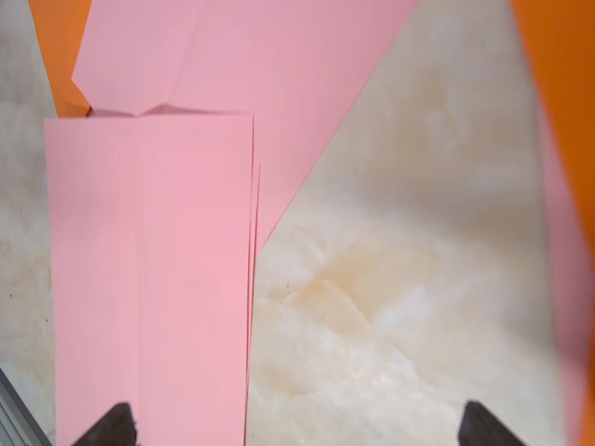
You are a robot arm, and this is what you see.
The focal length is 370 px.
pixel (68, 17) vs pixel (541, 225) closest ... pixel (541, 225)
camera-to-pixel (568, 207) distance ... 4.1 in
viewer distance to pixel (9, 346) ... 18.2 in
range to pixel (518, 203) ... 4.4 in
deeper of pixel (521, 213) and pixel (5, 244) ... pixel (5, 244)
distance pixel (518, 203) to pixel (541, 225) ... 0.3 in
